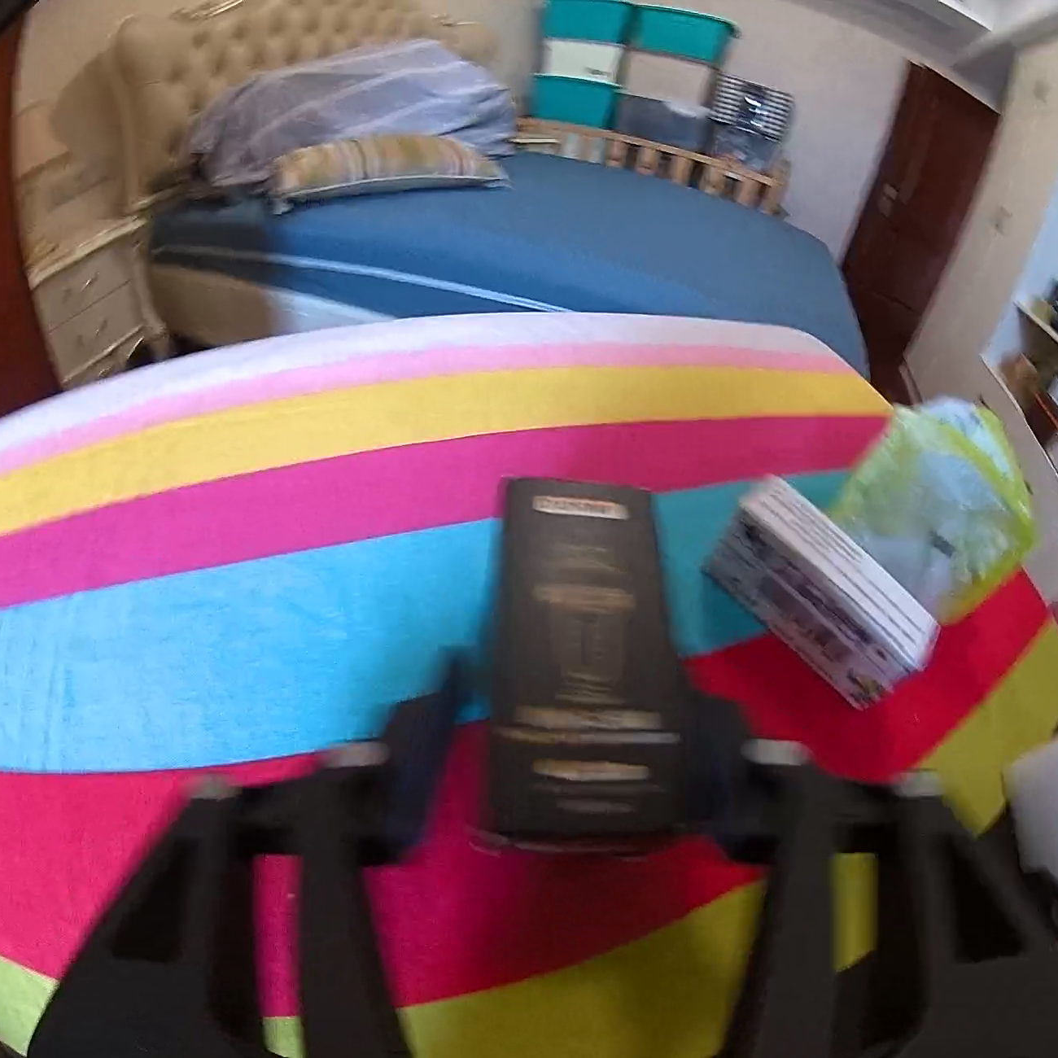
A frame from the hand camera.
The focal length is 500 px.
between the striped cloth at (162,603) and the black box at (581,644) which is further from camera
striped cloth
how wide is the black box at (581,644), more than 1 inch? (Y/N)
Y.
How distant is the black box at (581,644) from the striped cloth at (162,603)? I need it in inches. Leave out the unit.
5.3
